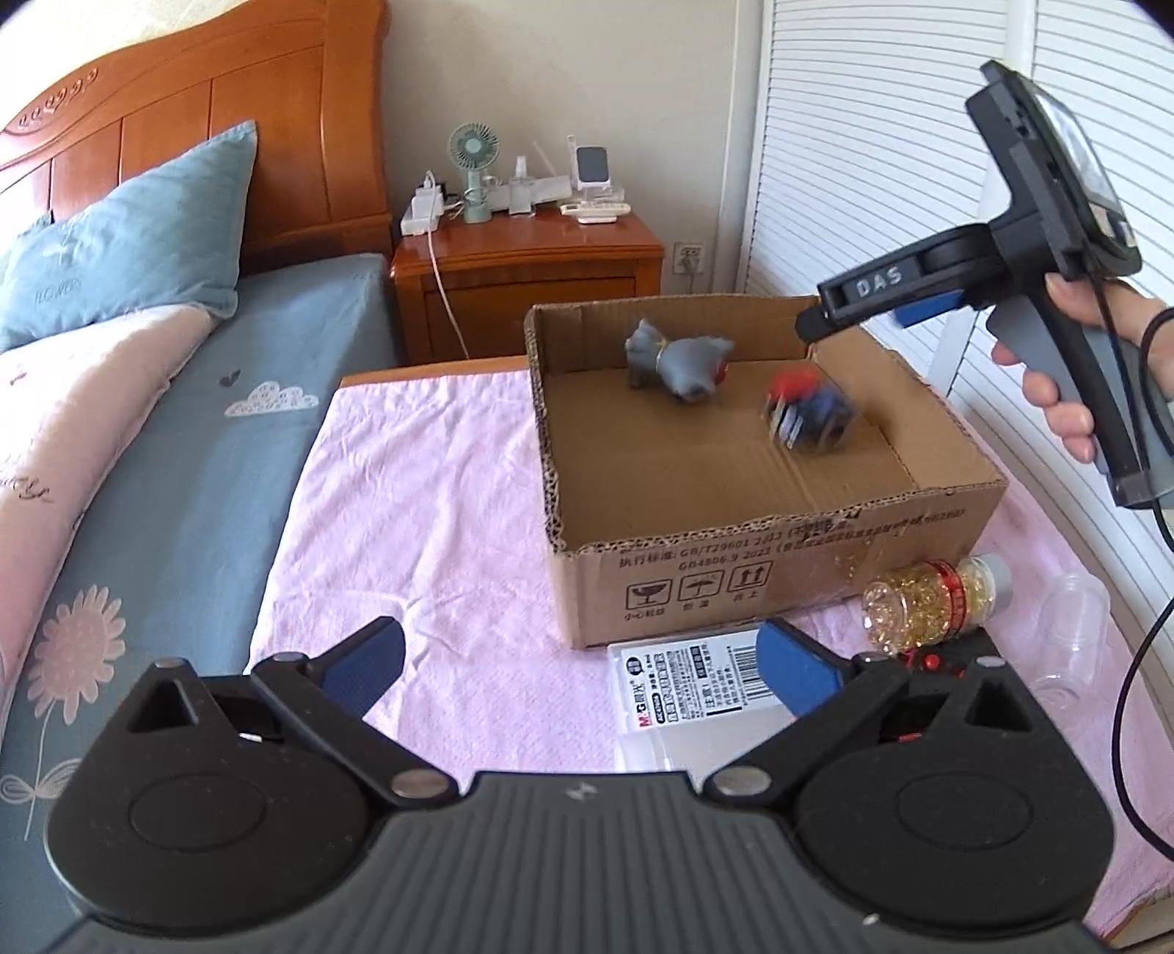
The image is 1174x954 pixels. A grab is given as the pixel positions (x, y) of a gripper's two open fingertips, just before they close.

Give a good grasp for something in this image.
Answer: [[750, 401], [862, 447]]

